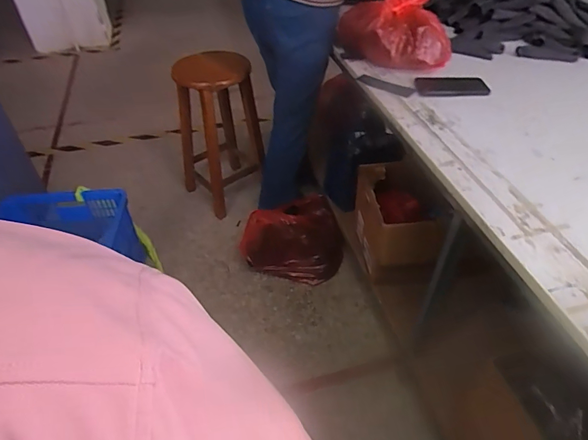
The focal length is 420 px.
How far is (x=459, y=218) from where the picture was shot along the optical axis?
82.7 centimetres

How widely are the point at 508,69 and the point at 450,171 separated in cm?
54.3

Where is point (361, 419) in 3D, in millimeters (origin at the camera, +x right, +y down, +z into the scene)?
(187, 551, 1159)

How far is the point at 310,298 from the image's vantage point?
151.8cm

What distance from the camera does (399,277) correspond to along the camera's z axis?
126.4cm

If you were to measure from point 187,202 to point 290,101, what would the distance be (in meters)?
0.938

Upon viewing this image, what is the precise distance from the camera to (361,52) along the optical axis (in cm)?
117.4

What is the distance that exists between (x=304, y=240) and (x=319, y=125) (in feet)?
1.804

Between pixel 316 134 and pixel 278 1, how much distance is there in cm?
67.1

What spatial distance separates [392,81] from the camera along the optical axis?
3.611ft

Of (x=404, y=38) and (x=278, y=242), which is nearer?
(x=404, y=38)

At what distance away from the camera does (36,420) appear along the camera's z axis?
12.5 cm

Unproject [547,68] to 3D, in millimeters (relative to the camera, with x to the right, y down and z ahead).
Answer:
(681, -407, 1125)

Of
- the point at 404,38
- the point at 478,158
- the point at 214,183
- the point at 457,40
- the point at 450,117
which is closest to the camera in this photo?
the point at 478,158

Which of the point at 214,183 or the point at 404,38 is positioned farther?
the point at 214,183

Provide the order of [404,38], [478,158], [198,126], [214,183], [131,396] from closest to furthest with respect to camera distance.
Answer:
[131,396], [478,158], [404,38], [214,183], [198,126]

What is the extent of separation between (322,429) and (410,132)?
83.8cm

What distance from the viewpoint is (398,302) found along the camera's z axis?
144.8 cm

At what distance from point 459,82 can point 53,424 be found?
1.110m

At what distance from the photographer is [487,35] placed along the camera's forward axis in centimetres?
127.3

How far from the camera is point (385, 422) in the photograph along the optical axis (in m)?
1.129

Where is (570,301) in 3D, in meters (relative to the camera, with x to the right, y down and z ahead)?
(0.373, 0.111, 0.566)

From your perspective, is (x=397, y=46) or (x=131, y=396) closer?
(x=131, y=396)
